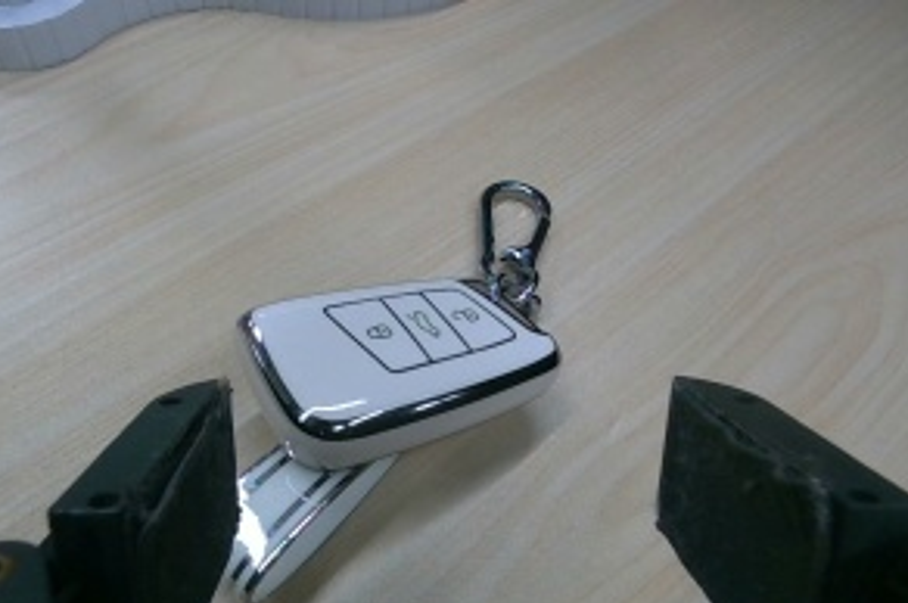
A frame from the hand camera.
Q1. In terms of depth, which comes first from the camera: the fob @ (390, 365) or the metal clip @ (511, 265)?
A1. the fob

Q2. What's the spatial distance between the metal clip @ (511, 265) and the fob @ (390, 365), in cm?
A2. approx. 7.0 centimetres

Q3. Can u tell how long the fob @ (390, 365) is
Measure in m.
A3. approx. 0.066 metres

